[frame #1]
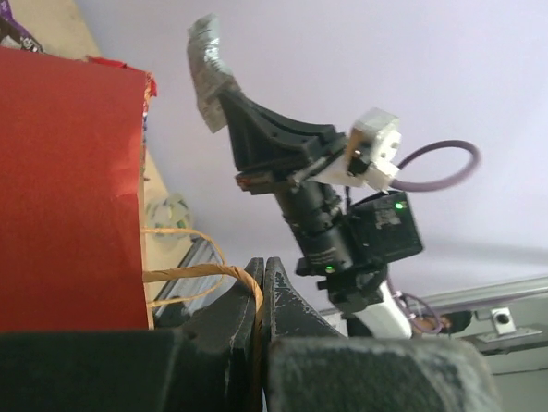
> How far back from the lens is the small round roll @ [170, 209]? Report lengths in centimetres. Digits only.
73
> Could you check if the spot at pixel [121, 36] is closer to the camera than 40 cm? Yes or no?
no
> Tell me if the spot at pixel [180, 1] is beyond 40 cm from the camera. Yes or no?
yes
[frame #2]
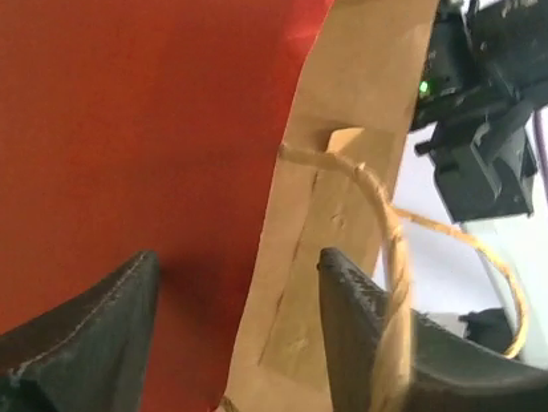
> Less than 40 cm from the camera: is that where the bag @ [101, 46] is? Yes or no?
yes
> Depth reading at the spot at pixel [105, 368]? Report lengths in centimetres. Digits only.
11
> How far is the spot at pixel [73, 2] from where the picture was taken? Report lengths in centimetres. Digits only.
18
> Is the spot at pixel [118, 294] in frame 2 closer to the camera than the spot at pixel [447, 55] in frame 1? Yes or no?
yes
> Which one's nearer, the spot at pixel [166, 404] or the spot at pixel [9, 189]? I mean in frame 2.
spot at pixel [166, 404]
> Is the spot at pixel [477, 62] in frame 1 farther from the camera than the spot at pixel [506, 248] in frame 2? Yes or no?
yes
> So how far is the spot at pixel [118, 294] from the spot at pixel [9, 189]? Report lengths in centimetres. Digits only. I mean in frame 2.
10
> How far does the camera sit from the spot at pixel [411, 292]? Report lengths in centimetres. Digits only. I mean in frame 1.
88
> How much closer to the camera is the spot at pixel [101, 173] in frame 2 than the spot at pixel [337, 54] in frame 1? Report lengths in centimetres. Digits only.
49
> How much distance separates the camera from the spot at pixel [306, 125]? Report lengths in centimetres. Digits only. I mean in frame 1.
34
